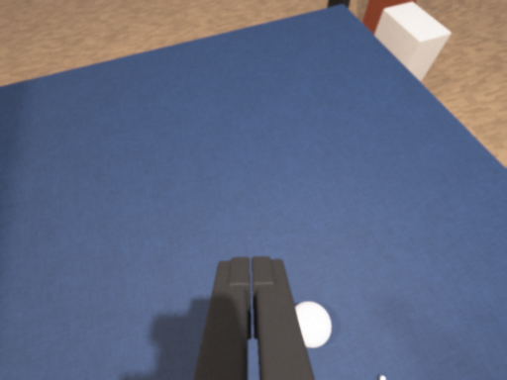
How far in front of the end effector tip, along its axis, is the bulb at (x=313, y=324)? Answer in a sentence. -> The forward offset of the bulb at (x=313, y=324) from the gripper's fingertips along the gripper's axis is 153 mm.
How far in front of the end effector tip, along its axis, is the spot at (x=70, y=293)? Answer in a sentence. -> The forward offset of the spot at (x=70, y=293) from the gripper's fingertips along the gripper's axis is 244 mm.
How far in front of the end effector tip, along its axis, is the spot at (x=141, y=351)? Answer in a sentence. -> The forward offset of the spot at (x=141, y=351) from the gripper's fingertips along the gripper's axis is 185 mm.
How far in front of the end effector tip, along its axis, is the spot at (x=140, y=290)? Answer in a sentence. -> The forward offset of the spot at (x=140, y=290) from the gripper's fingertips along the gripper's axis is 240 mm.
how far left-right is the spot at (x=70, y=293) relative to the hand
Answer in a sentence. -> In the left-right direction, the spot at (x=70, y=293) is displaced from the claw by 279 mm to the left.
